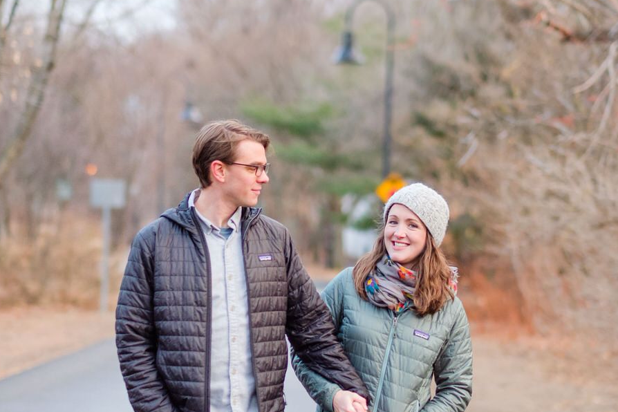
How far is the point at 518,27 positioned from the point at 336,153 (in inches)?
862

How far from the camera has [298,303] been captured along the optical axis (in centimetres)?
380

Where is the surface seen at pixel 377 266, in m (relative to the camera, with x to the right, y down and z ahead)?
(0.28, 0.25, 3.91)

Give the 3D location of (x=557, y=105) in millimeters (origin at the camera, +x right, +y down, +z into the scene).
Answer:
(3328, -1347, 12864)

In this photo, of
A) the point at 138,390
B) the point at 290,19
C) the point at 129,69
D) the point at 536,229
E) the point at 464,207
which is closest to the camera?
the point at 138,390

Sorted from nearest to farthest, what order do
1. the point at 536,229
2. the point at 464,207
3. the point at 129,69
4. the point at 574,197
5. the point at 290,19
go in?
the point at 574,197 < the point at 536,229 < the point at 464,207 < the point at 129,69 < the point at 290,19

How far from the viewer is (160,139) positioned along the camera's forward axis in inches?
1786

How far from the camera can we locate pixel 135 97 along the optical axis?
153 ft

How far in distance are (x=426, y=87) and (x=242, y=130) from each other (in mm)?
19944

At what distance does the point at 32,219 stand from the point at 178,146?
2813 centimetres

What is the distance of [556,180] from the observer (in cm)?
1228

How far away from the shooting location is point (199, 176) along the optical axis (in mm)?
3754

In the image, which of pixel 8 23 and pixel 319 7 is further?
pixel 319 7

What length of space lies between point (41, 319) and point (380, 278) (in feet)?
62.6

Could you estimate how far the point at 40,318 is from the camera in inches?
861

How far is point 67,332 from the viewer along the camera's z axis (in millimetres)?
19386

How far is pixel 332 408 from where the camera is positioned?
368 cm

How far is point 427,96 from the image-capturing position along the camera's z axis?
23.4 m

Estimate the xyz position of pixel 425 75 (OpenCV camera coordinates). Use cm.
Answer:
(277, -310, 2298)

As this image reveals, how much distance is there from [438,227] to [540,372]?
12.5 metres

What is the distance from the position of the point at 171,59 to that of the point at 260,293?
4601 cm

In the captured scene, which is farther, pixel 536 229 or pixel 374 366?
pixel 536 229

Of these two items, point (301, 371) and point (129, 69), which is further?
point (129, 69)
